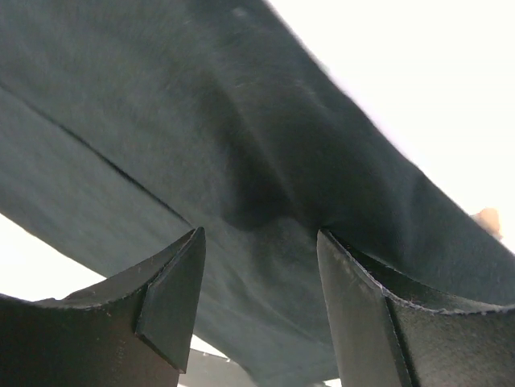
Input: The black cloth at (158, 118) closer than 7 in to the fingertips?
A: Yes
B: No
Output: A
